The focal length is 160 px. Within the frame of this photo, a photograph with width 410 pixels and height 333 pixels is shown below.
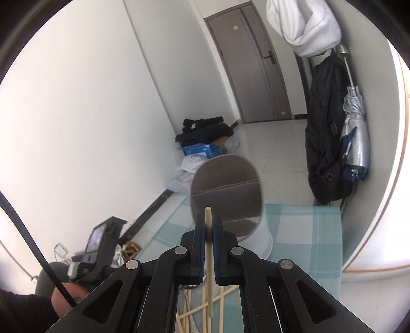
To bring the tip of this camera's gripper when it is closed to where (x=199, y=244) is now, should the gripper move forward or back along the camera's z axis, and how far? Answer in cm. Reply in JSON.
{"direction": "back", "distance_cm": 4.6}

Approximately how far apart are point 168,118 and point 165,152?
0.312 m

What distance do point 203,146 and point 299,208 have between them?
112.7cm

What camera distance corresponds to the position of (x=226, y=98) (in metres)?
2.202

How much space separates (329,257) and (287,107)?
2.337m

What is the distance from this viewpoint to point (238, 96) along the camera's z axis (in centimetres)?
226.2

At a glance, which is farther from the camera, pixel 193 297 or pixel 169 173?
pixel 169 173

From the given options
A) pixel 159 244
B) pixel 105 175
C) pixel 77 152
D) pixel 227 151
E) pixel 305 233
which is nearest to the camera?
pixel 305 233

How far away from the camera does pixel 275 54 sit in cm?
153.2

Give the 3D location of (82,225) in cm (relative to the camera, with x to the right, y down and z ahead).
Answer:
(-82.0, 31.1, 74.3)

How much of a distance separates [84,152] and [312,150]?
1.153 meters

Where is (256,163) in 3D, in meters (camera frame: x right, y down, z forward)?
(0.409, -0.130, 1.343)

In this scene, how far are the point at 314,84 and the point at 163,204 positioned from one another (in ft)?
4.183

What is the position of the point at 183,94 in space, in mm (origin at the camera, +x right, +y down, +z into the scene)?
(-276, -877, 1475)

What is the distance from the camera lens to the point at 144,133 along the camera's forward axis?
1123mm

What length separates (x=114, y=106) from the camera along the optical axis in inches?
35.00

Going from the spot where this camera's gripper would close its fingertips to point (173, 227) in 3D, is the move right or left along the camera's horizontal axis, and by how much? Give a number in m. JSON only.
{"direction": "left", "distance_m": 0.098}

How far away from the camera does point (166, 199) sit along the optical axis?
51.90 inches

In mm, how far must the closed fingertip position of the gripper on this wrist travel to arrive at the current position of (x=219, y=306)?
186

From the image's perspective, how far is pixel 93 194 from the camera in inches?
32.38

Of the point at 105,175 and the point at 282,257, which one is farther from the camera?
the point at 105,175

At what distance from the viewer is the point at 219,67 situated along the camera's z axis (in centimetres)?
202.1

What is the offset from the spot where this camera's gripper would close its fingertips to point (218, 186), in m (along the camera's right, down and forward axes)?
(0.014, -0.023, 0.131)

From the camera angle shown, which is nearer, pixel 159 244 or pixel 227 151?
pixel 159 244

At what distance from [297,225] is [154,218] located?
1.086 metres

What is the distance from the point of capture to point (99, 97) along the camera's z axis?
0.779 m

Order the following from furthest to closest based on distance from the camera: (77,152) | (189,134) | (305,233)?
1. (189,134)
2. (77,152)
3. (305,233)
